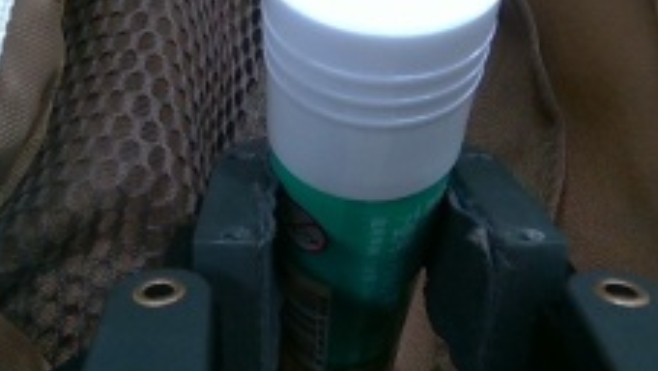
* **depth reading for the glue stick @ (369, 123):** 73 mm
* **Euclidean the surface at (329, 369)–the glue stick @ (369, 123):** 59 mm
* **the surface at (389, 253) depth (from camera):** 90 mm
